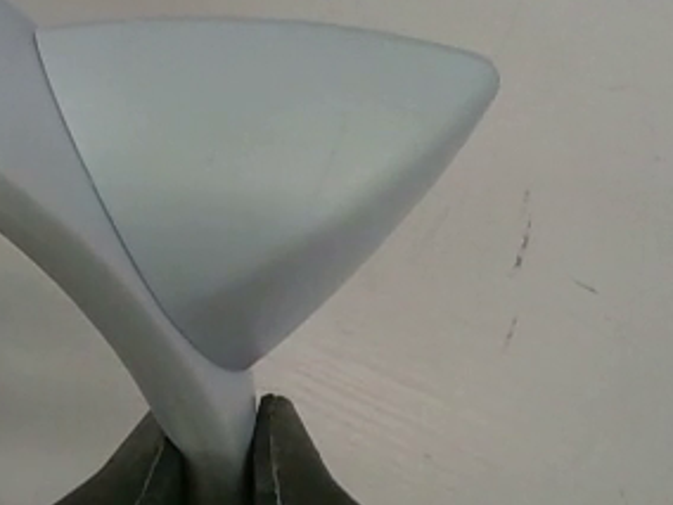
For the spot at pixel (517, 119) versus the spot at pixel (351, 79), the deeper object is the spot at pixel (517, 119).
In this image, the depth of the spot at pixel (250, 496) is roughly 123 mm.
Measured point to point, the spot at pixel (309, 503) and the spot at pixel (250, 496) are 27 mm apart.
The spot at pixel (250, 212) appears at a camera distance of 104 mm.
